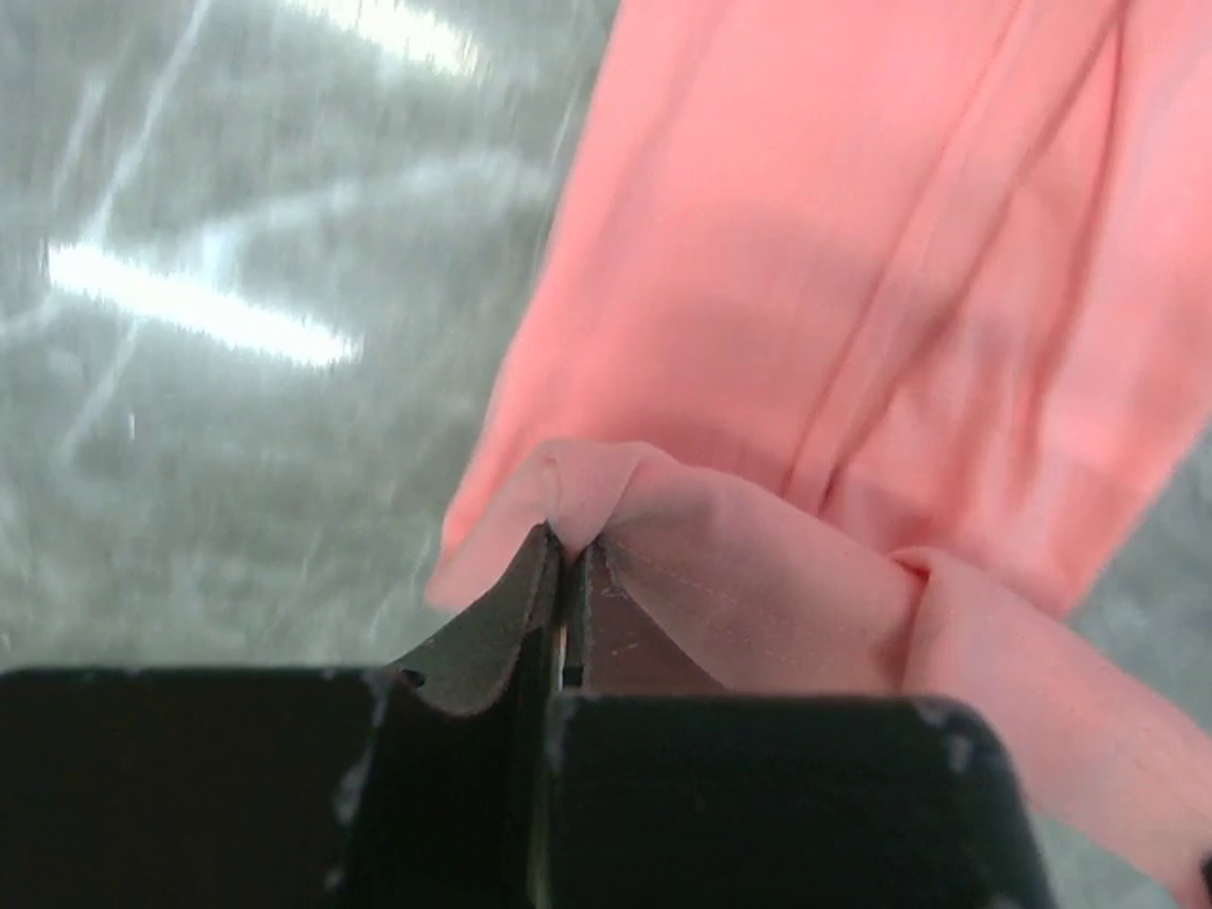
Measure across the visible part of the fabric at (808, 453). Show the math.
Physical size ≈ 23.3 cm
Edge pixels: (476, 453), (1182, 453)
Size in the image = 1182 - 476 = 706 px
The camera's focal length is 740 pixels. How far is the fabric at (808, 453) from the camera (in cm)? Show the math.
Distance = focal length · physical size / size in the image = 740 · 23.3 / 706 = 24.4 cm
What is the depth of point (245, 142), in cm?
19.0
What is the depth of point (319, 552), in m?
0.236
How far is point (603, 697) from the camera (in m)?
0.034
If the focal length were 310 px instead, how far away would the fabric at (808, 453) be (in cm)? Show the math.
Distance = focal length · physical size / size in the image = 310 · 23.3 / 706 = 10.2 cm
